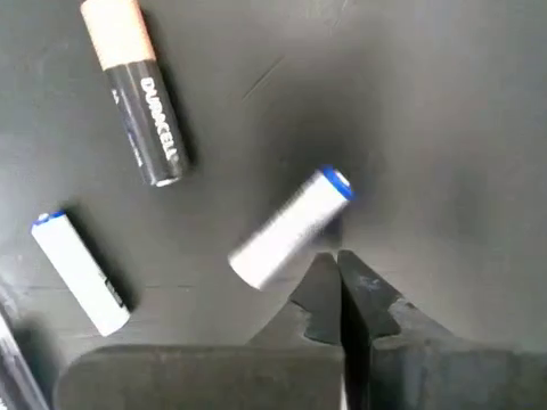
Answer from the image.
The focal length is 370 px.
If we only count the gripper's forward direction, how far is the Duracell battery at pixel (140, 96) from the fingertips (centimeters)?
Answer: 0.8 centimeters
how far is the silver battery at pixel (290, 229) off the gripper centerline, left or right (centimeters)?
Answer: Left by 1.1 centimeters
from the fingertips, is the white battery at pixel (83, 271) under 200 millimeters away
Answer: Yes
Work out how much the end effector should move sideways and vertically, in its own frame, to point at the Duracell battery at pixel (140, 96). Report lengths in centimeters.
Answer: Left by 5.1 centimeters, up by 4.9 centimeters
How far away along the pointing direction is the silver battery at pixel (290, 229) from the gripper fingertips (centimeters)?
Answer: 1.0 centimeters
